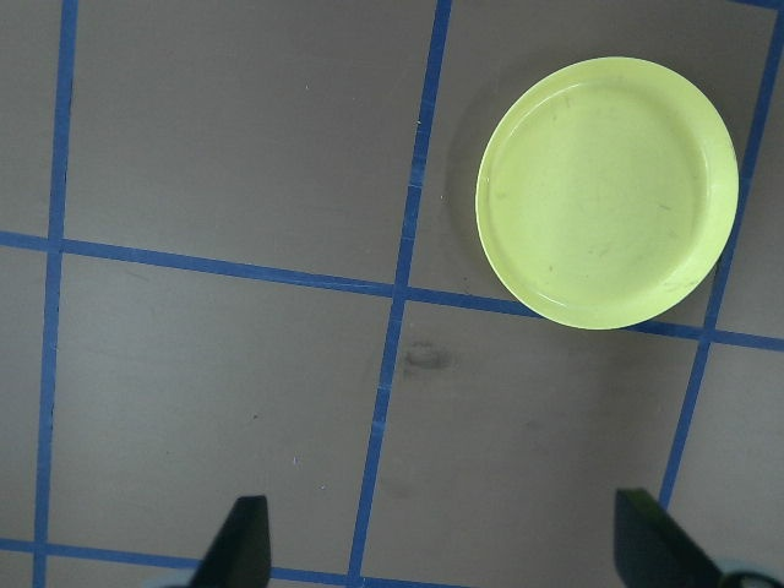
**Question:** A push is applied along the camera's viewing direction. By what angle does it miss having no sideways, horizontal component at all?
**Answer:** 11°

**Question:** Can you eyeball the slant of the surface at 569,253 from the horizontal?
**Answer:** 1°

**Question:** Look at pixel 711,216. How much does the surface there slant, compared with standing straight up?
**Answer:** 64°

